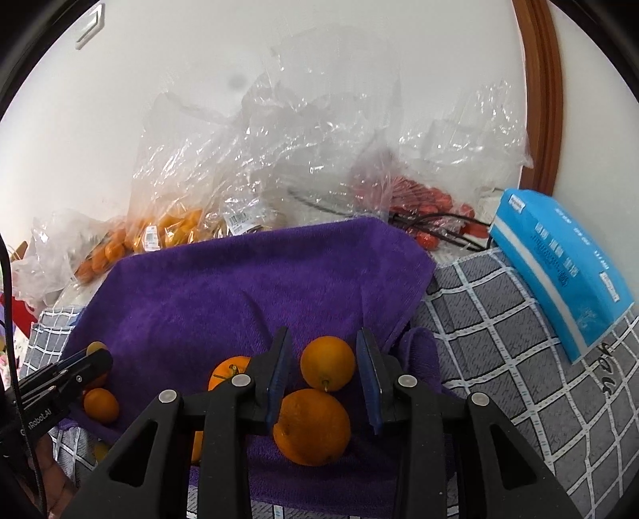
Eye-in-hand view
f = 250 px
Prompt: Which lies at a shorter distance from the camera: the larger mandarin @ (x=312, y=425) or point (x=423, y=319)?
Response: The larger mandarin @ (x=312, y=425).

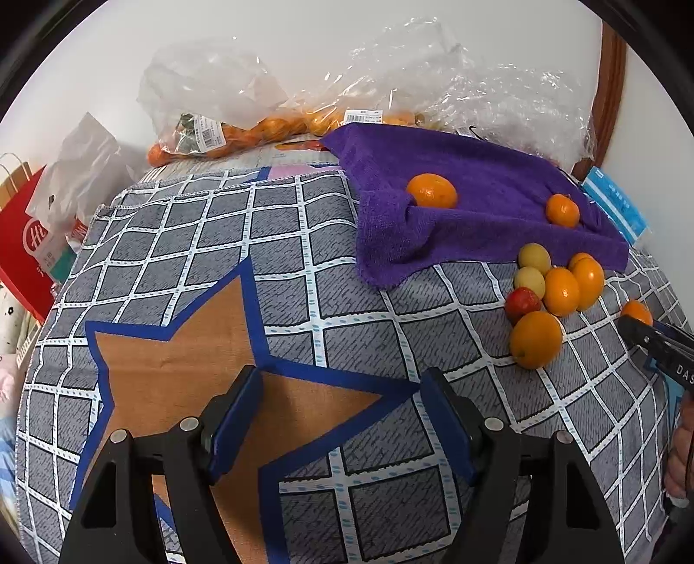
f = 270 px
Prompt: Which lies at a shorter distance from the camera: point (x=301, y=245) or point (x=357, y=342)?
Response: Point (x=357, y=342).

